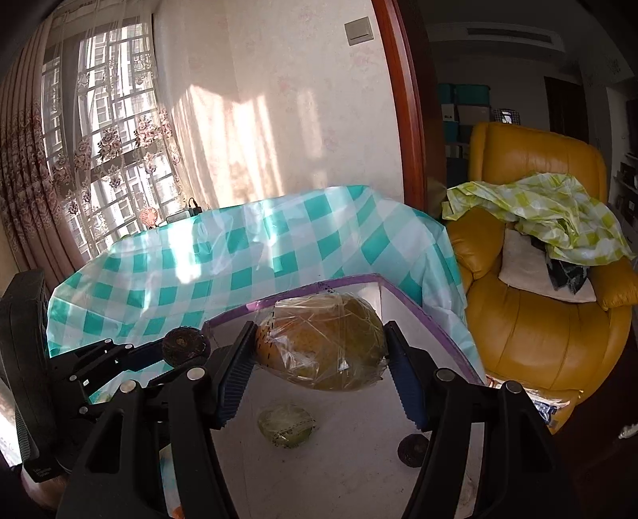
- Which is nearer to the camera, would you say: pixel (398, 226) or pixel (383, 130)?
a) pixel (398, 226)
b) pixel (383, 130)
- a
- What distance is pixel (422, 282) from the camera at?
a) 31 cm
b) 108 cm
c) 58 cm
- a
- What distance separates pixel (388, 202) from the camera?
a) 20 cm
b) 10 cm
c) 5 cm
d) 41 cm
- d
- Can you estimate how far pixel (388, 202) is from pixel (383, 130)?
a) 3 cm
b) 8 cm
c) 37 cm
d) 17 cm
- c
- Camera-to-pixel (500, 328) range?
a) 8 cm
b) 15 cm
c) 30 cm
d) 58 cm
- d
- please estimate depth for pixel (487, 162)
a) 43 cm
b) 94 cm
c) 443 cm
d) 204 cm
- b
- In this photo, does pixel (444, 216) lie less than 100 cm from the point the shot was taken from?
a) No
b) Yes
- b
